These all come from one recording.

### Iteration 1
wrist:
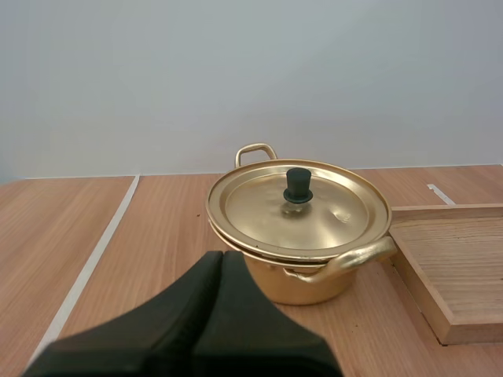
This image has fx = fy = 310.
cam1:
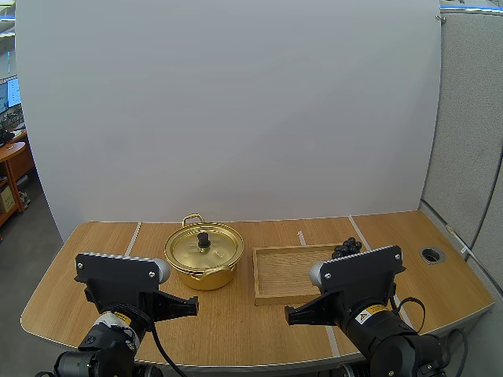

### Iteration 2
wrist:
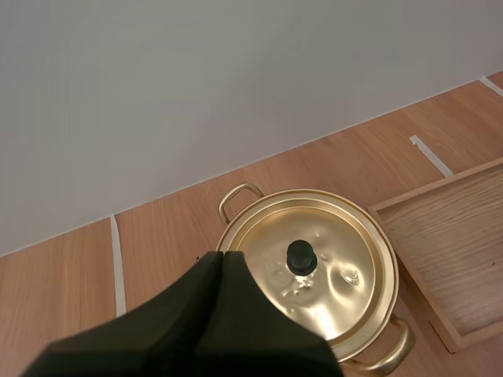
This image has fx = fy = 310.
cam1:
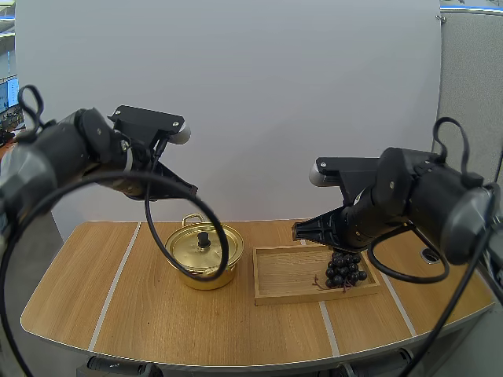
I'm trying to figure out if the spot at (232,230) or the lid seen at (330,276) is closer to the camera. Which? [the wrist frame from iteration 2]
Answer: The lid seen at (330,276).
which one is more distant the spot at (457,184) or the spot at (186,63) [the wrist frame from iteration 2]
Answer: The spot at (457,184).

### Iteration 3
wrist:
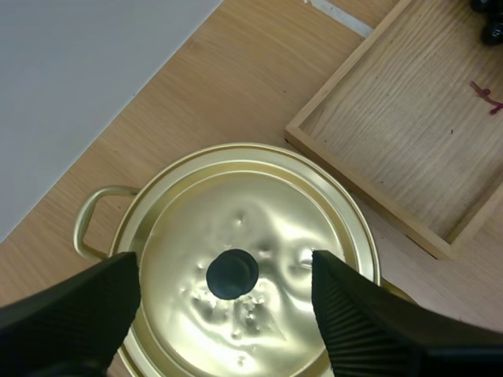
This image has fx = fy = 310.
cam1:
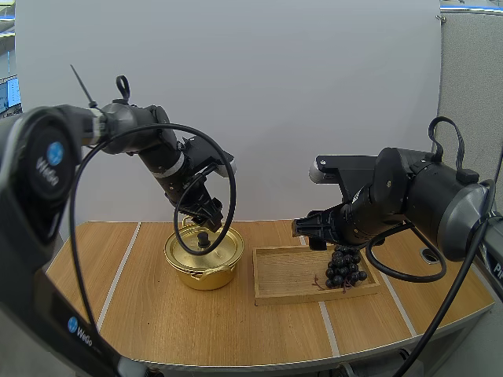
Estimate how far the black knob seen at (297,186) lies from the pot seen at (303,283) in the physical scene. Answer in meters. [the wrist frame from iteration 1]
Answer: 0.083m.
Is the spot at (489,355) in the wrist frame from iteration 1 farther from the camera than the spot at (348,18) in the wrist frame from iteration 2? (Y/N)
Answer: N.
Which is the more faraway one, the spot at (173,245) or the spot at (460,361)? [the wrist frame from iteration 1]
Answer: The spot at (173,245).
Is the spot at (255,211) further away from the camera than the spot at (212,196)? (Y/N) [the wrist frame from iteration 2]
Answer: N.
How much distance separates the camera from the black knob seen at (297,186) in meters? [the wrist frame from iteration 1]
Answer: 0.273m.
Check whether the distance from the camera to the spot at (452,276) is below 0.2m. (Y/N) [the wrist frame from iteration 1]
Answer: N.
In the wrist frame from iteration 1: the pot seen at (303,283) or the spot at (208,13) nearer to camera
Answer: The pot seen at (303,283).
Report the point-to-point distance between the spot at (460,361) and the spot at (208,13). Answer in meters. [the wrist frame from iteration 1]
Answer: 0.437m.
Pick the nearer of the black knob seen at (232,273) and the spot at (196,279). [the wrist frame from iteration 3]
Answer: The black knob seen at (232,273).
